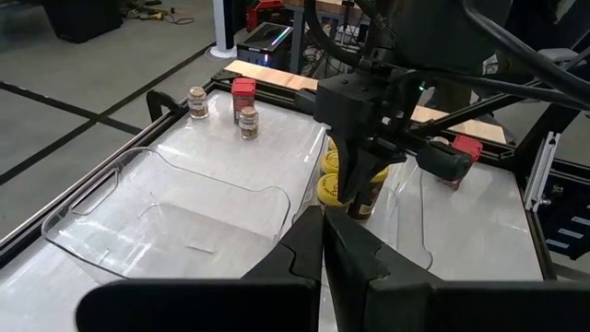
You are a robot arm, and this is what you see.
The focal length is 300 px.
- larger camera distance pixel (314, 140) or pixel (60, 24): pixel (60, 24)
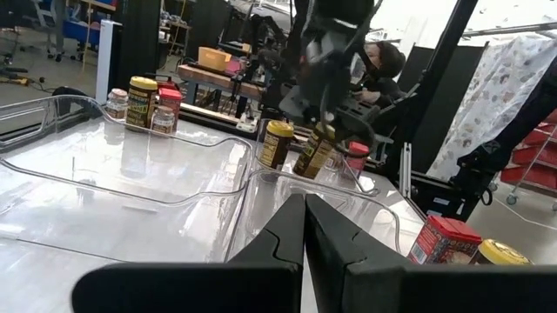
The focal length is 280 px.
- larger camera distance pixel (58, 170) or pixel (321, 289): pixel (58, 170)
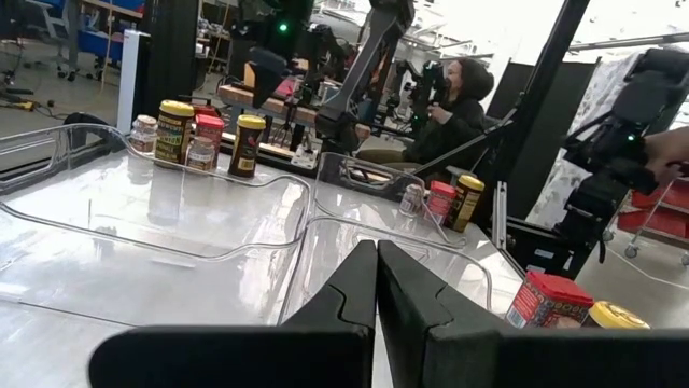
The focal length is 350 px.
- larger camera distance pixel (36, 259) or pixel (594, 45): pixel (594, 45)
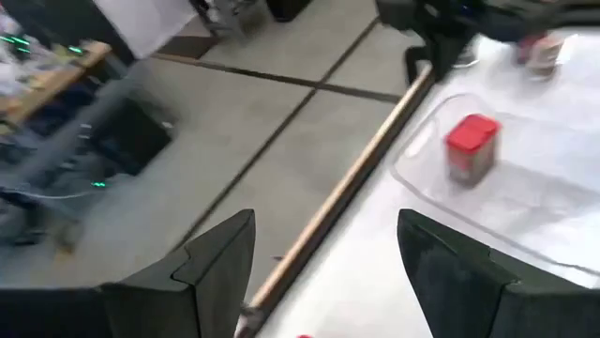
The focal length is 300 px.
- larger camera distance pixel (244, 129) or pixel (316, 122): pixel (244, 129)
